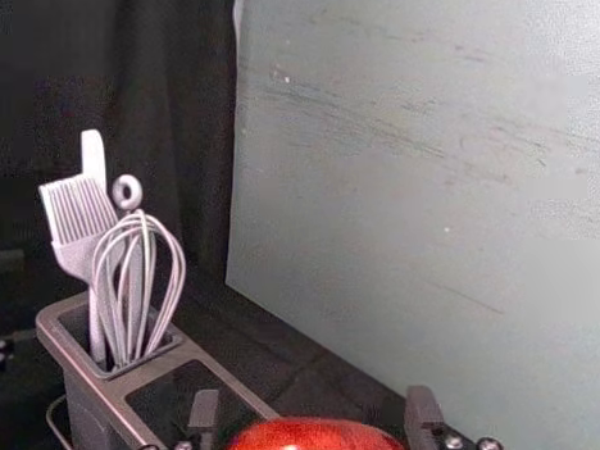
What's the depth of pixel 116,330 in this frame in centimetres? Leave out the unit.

27.1

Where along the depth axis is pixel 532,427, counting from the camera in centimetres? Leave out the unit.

75.4

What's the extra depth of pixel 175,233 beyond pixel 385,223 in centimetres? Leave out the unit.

19.2

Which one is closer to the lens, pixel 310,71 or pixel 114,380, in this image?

pixel 114,380

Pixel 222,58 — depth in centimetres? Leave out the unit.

84.2

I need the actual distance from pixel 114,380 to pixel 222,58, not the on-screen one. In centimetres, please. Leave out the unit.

69.3

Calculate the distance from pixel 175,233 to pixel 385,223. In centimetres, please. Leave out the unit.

42.7

